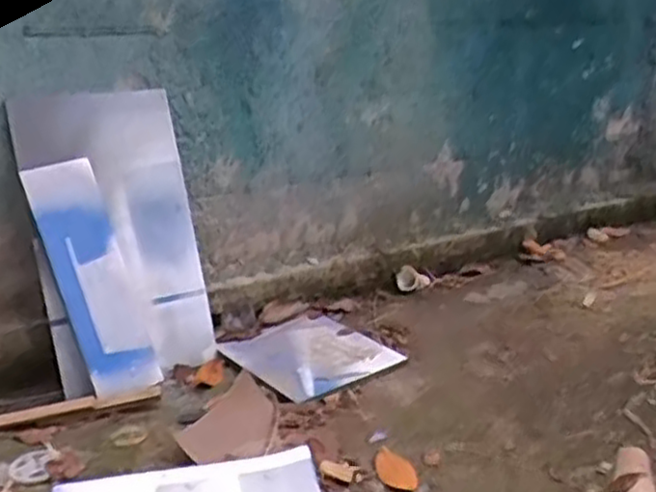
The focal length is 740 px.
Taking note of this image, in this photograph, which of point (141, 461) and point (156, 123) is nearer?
point (141, 461)

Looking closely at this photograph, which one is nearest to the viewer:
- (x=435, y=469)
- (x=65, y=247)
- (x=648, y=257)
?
(x=435, y=469)

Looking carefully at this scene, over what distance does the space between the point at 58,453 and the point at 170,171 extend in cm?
63.7

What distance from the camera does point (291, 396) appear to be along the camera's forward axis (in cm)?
152.5

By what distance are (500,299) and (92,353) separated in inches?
41.35

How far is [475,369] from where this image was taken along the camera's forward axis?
5.330 ft

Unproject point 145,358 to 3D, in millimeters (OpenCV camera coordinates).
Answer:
(-397, 244, 1642)

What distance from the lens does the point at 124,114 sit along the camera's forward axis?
1.633 metres

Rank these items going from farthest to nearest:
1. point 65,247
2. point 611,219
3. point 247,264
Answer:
point 611,219 → point 247,264 → point 65,247

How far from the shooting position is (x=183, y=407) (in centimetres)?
156.5

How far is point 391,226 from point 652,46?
37.56 inches

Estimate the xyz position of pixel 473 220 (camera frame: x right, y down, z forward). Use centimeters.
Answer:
(43.7, -7.7, 221.8)

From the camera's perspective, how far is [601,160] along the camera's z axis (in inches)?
95.74

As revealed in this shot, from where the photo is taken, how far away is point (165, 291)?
1.676 meters

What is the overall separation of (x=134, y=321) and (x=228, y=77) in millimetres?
599

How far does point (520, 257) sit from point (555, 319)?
0.422 metres

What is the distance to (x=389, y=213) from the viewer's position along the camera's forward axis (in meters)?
2.135

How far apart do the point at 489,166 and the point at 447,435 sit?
3.302 feet

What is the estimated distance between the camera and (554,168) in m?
2.368

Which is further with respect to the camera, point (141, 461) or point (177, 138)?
point (177, 138)

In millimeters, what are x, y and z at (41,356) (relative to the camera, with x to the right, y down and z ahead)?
(-633, 245, 1687)

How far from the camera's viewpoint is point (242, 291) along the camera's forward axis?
185.2 cm

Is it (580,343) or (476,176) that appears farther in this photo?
(476,176)
